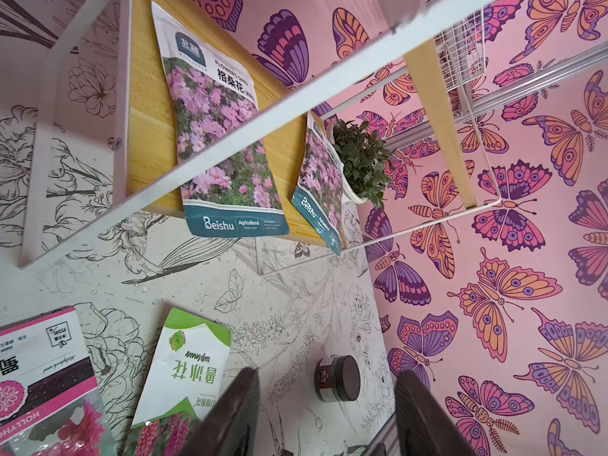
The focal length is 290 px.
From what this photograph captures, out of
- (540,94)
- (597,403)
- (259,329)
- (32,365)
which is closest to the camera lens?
(32,365)

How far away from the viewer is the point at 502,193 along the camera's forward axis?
73.7 cm

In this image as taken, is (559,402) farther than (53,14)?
Yes

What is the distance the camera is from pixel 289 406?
467mm

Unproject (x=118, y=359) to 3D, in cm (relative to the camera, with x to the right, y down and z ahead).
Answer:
(-17.5, 11.8, 30.4)

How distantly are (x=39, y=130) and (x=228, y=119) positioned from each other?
18.9 cm

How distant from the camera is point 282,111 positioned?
0.382 ft

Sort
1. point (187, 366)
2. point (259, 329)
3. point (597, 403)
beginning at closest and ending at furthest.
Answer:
point (187, 366) → point (259, 329) → point (597, 403)

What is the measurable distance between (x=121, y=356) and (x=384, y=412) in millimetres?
628

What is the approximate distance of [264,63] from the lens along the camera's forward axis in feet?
1.98

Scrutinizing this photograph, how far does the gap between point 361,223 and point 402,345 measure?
0.37 metres

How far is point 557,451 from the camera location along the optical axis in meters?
0.61

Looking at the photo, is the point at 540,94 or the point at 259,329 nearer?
the point at 259,329

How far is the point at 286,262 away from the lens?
0.56 metres

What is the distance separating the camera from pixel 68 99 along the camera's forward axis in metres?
0.33

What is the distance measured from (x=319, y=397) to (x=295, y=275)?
0.672 ft

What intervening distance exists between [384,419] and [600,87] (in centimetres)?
91.7

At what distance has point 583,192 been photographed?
25.02 inches

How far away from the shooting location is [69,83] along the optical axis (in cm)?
33.3

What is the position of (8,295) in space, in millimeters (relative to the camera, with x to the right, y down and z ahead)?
(-231, 49, 256)

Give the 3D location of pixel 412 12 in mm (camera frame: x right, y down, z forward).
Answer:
(33, -61, 85)

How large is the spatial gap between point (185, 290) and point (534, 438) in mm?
816

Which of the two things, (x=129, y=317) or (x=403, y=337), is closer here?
(x=129, y=317)
